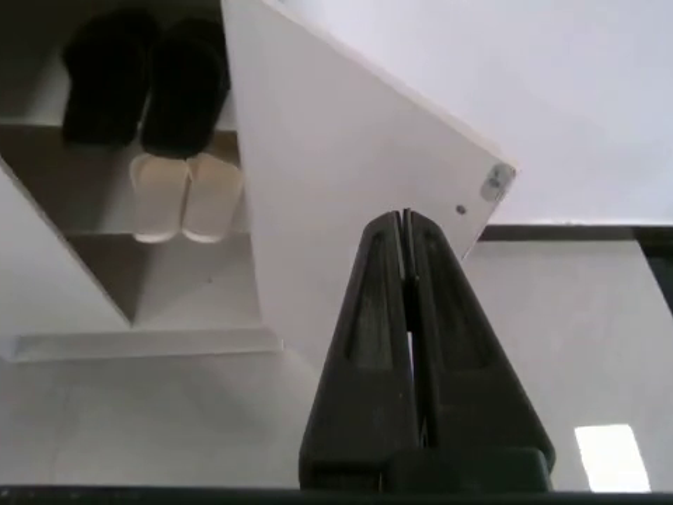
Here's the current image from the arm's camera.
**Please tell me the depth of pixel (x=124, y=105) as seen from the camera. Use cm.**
Depth: 60 cm.

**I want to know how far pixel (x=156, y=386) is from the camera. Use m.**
It's roughly 1.01 m from the lens.

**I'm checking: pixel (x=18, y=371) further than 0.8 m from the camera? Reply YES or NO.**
YES

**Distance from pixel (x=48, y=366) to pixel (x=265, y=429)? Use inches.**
Around 19 in.

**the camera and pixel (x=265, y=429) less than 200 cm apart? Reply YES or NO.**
YES

